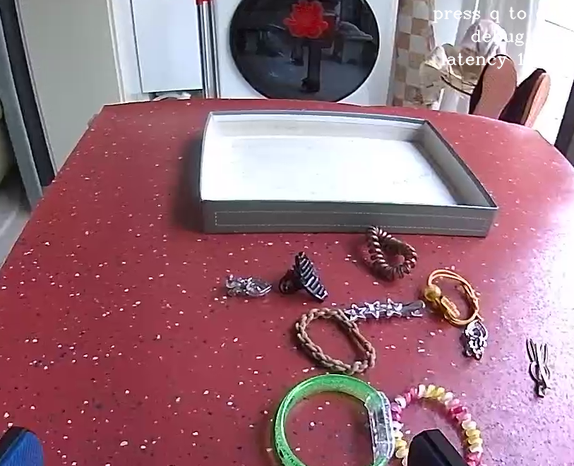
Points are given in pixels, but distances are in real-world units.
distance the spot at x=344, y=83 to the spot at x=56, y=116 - 36.8 inches.
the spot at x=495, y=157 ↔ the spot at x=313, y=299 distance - 16.1 inches.
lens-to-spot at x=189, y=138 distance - 21.4 inches.
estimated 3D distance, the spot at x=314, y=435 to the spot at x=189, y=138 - 16.3 inches.
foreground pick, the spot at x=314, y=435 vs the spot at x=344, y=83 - The spot at x=314, y=435.
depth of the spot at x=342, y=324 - 12.2 inches.
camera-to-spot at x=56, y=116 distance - 43.7 inches.
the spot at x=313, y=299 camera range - 13.1 inches.
